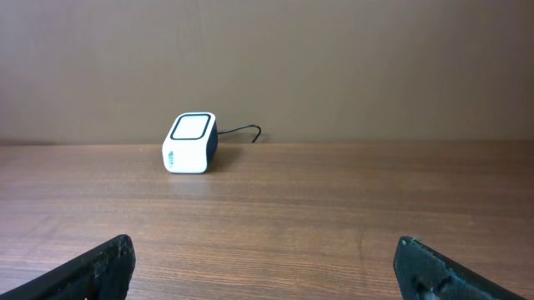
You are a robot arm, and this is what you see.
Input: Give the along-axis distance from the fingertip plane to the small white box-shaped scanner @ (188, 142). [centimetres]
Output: 40.0
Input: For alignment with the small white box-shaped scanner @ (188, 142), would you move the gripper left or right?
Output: left
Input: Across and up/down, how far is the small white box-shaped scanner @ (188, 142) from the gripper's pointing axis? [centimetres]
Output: left: 14.6 and down: 13.2
